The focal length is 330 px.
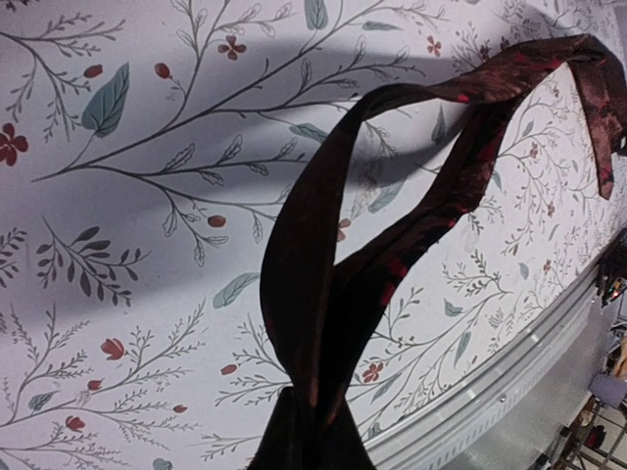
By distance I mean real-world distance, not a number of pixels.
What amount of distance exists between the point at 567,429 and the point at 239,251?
0.930 meters

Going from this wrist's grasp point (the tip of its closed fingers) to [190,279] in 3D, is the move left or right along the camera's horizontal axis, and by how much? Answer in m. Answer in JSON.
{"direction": "left", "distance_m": 0.055}

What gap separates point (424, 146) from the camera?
0.190 metres

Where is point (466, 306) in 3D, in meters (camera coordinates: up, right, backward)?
(-0.060, 0.122, -0.237)

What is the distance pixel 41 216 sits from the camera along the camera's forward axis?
0.110 m

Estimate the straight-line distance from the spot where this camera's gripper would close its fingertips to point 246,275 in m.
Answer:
0.076

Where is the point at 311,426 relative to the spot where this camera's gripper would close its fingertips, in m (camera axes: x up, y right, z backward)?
(0.004, 0.000, 0.021)

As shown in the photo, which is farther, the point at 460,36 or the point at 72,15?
the point at 460,36

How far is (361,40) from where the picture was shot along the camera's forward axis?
159 millimetres

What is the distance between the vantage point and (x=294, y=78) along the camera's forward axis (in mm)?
148

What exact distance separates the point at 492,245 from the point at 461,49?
0.149 meters

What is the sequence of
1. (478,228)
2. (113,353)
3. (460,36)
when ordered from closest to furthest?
(113,353) < (460,36) < (478,228)

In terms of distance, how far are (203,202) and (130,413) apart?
4.67 inches

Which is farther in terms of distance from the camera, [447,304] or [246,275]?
[447,304]

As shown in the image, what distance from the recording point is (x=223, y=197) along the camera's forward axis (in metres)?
0.145

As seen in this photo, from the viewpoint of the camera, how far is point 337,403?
0.256 ft

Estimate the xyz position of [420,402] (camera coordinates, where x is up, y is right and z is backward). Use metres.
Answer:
(-0.140, 0.089, -0.237)

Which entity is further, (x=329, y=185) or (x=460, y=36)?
(x=460, y=36)

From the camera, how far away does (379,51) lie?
165 millimetres

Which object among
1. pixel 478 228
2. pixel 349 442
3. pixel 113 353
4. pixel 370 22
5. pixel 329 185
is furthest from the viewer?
pixel 478 228

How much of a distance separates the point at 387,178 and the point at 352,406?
0.493ft

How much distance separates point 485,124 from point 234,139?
0.168 metres

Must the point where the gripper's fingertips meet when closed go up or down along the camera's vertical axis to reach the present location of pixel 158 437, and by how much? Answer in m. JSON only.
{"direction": "down", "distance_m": 0.063}

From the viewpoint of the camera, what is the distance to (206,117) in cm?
13.5

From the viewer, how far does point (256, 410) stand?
0.172 m

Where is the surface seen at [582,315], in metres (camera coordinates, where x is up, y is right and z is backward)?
(-0.136, 0.433, -0.399)

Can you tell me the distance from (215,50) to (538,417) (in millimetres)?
652
